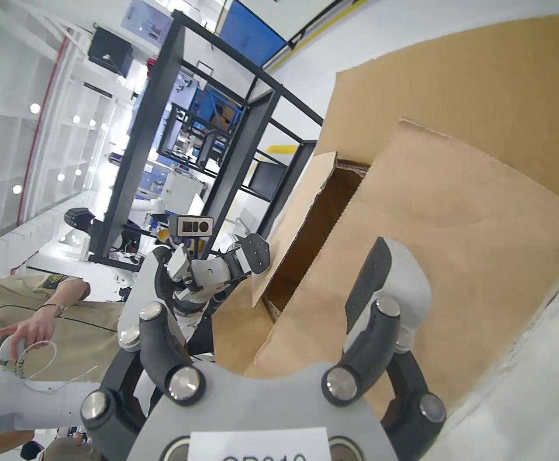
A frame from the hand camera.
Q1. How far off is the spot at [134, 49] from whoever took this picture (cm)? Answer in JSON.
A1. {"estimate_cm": 296.7}

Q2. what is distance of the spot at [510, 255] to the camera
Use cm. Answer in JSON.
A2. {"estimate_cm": 12.8}

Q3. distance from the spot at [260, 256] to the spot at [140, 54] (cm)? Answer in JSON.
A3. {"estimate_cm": 446.3}

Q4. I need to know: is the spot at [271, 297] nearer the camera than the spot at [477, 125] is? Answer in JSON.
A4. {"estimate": false}

